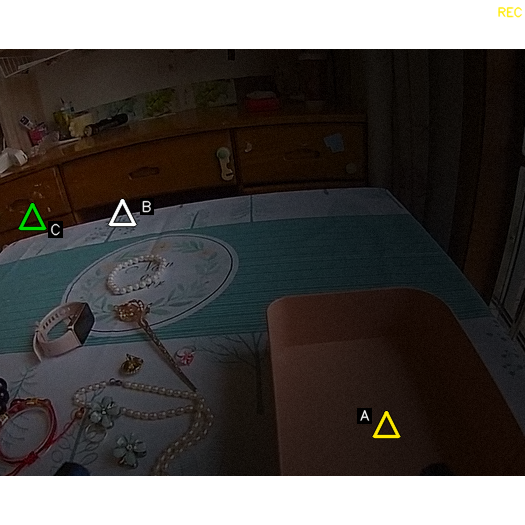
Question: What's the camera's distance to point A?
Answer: 21.6 centimeters

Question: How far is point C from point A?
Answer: 116.5 centimeters

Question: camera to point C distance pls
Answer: 104.2 centimeters

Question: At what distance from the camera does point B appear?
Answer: 108.0 centimeters

